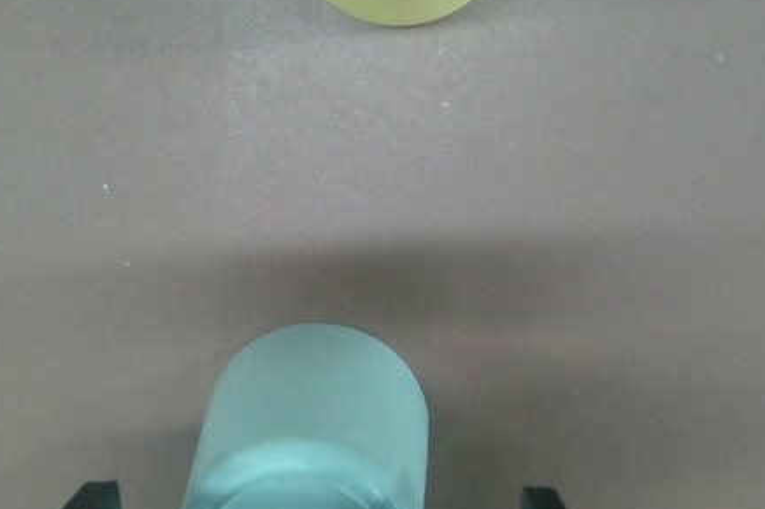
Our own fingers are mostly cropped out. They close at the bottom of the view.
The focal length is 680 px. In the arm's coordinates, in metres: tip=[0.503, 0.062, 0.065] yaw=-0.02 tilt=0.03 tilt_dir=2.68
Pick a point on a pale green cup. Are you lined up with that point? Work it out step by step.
Pale green cup: at (307, 508)
Going straight down, the gripper lands at: (328, 504)
Error right in the image ≈ -0.003 m
Error up in the image ≈ 0.006 m
Image right, in the arm's axes = (cos(yaw), sin(yaw)) = (cos(-0.02), sin(-0.02)) = (1.000, -0.020)
Image up, in the arm's axes = (-sin(yaw), cos(yaw)) = (0.020, 1.000)
Move = error right × image right + error up × image up = -0.003 × (1.000, -0.020) + 0.006 × (0.020, 1.000) = (-0.003, 0.006) m
New position = tip + move = (0.503, 0.062) + (-0.003, 0.006) = (0.500, 0.068) m
Length of the move = √((-0.003)² + 0.006²) = 0.007 m
Lined up (within 0.02 m)? 0.007 < 0.02, so yes
